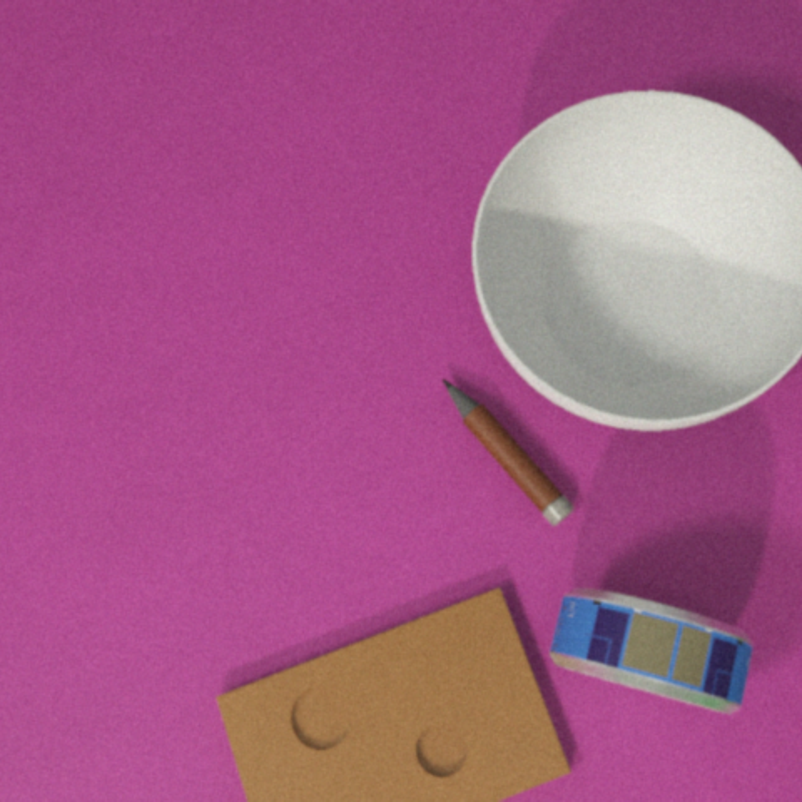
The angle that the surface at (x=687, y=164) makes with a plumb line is 31°.
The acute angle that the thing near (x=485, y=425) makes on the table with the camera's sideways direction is 51°.
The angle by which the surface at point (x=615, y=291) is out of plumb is 90°.
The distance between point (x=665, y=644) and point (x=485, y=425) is 15 centimeters.
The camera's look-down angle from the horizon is 75°.
